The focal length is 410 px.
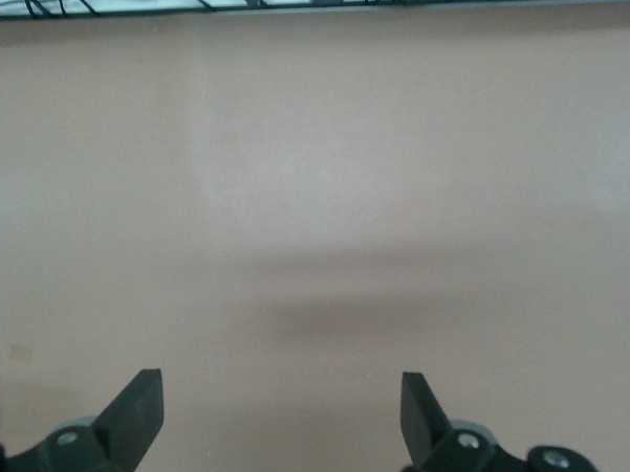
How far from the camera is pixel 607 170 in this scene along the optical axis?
1.792 ft

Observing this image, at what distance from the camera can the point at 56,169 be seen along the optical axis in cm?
55.1

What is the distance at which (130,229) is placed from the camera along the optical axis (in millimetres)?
555

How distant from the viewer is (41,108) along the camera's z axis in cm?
54.6

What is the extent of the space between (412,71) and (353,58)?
81 mm

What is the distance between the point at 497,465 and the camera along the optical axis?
10.1cm

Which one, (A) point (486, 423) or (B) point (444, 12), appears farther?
(A) point (486, 423)

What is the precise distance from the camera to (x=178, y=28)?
53.8 cm

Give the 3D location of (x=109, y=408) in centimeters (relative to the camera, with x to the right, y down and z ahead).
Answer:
(-6.1, 5.2, 12.0)

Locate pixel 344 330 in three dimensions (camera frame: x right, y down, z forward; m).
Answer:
(0.040, 0.130, 0.562)

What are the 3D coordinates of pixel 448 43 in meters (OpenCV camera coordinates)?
(0.177, -0.257, 0.537)

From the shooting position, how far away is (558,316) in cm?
55.9

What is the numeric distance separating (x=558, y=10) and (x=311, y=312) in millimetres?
521

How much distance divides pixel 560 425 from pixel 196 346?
1.714 ft

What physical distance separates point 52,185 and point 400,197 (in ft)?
1.568

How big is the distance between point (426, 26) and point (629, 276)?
0.440 metres

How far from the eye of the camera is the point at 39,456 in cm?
10.0

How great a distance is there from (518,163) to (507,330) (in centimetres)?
22.9

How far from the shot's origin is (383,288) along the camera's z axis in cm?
55.8
